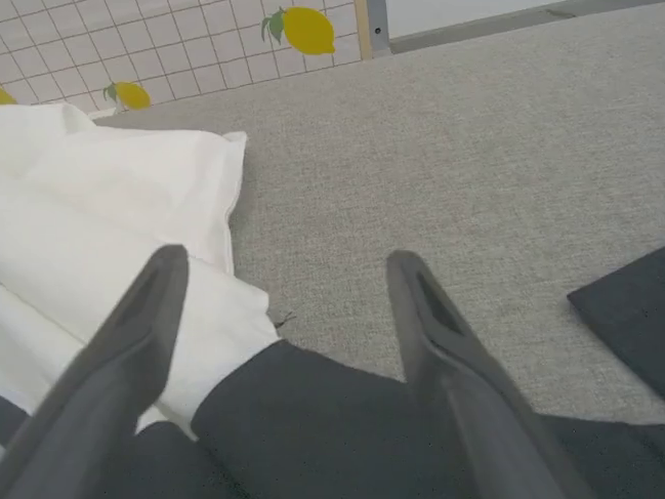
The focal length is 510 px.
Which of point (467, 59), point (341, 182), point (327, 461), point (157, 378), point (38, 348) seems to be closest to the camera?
point (157, 378)

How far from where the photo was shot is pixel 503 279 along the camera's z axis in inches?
7.98

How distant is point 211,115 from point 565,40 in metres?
0.24

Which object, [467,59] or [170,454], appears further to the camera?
[467,59]

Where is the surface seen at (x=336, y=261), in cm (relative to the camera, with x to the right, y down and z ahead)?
(0.1, 0.5, 22.0)

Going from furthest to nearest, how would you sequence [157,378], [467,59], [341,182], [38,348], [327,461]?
[467,59] > [341,182] > [38,348] > [327,461] > [157,378]

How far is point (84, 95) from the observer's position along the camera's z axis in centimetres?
85.6

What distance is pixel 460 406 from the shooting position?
8.1 centimetres

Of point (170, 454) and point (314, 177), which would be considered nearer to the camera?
point (170, 454)

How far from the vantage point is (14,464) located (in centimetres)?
5.9

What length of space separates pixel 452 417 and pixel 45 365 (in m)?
0.16

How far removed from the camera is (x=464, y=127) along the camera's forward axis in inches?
11.01

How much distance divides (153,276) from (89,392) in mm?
27

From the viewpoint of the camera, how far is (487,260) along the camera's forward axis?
210 millimetres

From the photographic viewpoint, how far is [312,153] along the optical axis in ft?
0.93

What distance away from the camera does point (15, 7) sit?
0.73 meters

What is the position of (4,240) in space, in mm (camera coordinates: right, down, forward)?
(-151, -4, 216)

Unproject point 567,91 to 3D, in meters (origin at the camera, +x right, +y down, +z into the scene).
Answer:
(0.130, -0.088, 0.294)

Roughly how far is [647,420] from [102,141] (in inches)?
10.47

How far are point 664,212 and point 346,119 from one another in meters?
0.17

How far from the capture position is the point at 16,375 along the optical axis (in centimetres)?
18.6

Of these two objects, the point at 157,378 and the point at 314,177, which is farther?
the point at 314,177

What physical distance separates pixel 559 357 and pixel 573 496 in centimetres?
11.8
